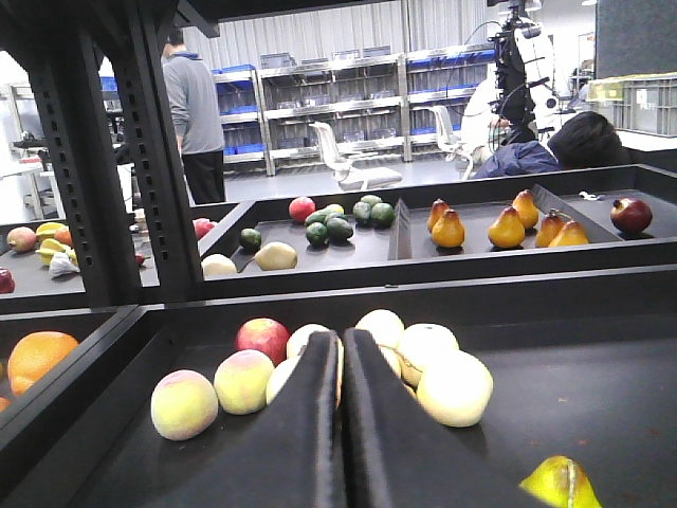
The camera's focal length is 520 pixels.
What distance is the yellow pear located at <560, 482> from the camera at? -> About 0.385 m.
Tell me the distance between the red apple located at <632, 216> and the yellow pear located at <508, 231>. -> About 0.255 m.
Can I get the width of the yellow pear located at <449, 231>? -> About 0.067 m.
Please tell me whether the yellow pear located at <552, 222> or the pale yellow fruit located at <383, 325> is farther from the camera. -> The yellow pear.
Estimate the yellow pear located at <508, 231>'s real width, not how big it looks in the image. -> About 0.069 m.
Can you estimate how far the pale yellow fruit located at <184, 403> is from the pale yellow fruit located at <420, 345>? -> About 0.285 m.
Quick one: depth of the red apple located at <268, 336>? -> About 0.723 m.
